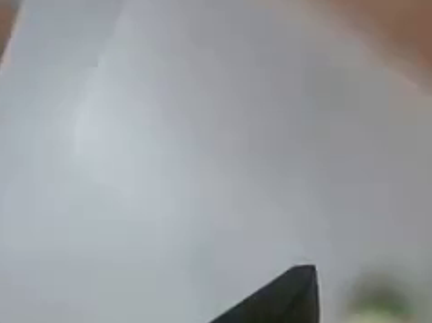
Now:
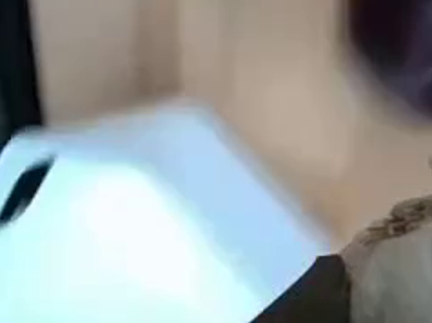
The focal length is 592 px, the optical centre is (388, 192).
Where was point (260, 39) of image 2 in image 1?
out of view
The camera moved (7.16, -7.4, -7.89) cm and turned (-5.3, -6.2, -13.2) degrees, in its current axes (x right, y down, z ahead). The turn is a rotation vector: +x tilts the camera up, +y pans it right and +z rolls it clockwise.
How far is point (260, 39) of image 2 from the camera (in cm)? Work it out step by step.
In image 1: out of view, so can't triangulate
Depth by eye ≈ 25.5 cm
